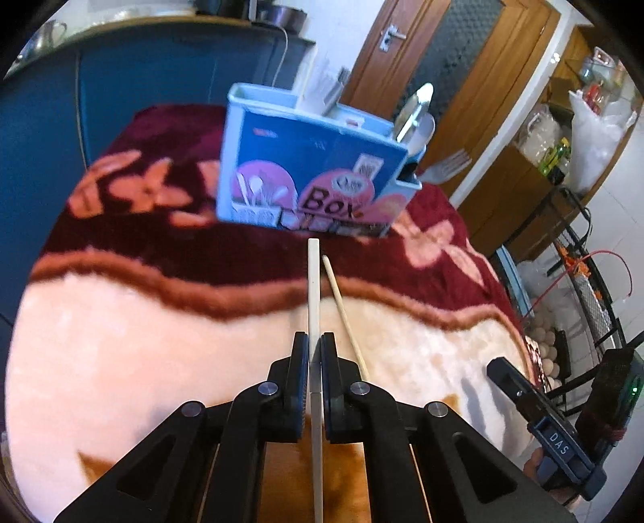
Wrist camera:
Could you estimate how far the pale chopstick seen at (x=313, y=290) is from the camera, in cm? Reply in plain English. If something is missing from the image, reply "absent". Approximately 13.5cm.
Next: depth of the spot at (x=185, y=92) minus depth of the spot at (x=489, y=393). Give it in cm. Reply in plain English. 31.2cm behind.
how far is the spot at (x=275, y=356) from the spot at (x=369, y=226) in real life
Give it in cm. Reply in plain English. That's roughly 16.0cm.
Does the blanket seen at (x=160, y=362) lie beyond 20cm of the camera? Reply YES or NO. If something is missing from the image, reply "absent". NO
